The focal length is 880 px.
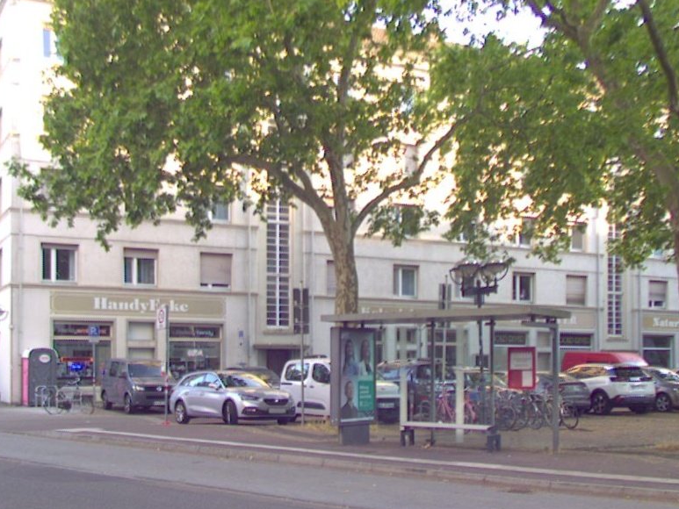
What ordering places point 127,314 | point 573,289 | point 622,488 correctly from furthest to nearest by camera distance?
point 573,289 → point 127,314 → point 622,488

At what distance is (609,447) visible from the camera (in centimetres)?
1725

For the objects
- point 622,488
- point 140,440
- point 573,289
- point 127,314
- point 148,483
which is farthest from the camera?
point 573,289

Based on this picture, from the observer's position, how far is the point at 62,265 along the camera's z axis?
139 ft

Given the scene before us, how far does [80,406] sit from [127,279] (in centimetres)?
896

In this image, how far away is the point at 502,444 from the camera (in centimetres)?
1575

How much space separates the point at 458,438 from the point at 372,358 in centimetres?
339

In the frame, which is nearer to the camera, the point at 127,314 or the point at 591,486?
the point at 591,486

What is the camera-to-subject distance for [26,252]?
35.1 m

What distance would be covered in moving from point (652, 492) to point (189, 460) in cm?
802

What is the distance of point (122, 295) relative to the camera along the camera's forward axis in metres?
36.9

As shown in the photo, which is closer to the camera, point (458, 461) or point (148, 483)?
point (148, 483)

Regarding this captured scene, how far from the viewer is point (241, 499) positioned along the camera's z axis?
36.3 feet

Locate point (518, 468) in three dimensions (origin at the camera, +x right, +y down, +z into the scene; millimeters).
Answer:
(2759, 3227, 13598)

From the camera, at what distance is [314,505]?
1087cm

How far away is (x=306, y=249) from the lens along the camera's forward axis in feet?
137

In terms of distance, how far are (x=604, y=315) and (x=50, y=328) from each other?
31396 millimetres

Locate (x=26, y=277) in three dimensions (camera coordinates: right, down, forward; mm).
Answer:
(-12788, 887, 34985)

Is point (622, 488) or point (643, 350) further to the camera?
point (643, 350)

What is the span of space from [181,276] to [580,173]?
1977 centimetres

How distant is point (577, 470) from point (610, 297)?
40.9m

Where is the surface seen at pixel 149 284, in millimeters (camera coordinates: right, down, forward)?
(-8380, 1304, 38150)

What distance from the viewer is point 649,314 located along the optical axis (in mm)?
53139
